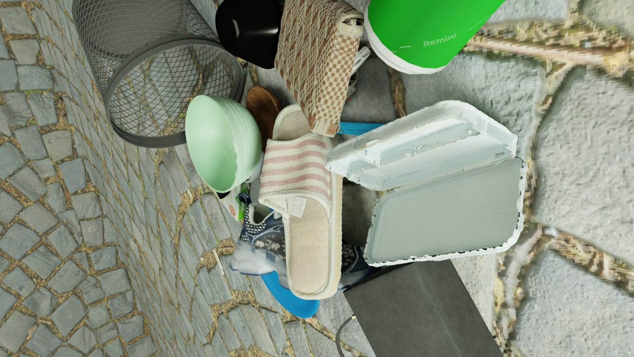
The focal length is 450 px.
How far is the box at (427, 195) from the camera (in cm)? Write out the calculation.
Opposite edges: (324, 166), (527, 166)
Physical span across the line of sight: about 19.8 cm
Apparent span = 527 - 324 = 203 px
Distance from the camera = focal length * physical span / apparent span = 450 * 19.8 / 203 = 43.9 cm
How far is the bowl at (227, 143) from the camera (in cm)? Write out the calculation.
Opposite edges: (221, 96), (221, 192)
Physical span across the line of sight: about 15.0 cm
Apparent span = 192 - 96 = 96 px
Distance from the camera = focal length * physical span / apparent span = 450 * 15.0 / 96 = 70.3 cm
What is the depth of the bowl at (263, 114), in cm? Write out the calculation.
Opposite edges: (253, 85), (264, 151)
Physical span across the line of sight: about 10.3 cm
Apparent span = sqrt((264 - 253)^2 + (151 - 85)^2) = 67 px
Distance from the camera = focal length * physical span / apparent span = 450 * 10.3 / 67 = 69.2 cm
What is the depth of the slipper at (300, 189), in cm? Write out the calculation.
Opposite edges: (300, 107), (300, 297)
Physical span across the line of sight: about 25.0 cm
Apparent span = 297 - 107 = 190 px
Distance from the camera = focal length * physical span / apparent span = 450 * 25.0 / 190 = 59.2 cm
